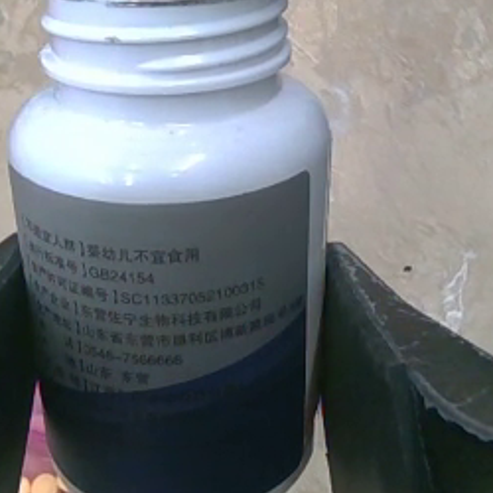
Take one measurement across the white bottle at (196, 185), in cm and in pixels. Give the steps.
True size ≈ 4.6 cm
Edges: (15, 189), (328, 183)
Apparent size = √((328 − 15)² + (189 − 183)²) = 313 px
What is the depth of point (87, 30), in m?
0.101
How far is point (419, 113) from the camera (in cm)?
35.3
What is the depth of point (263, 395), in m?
0.116
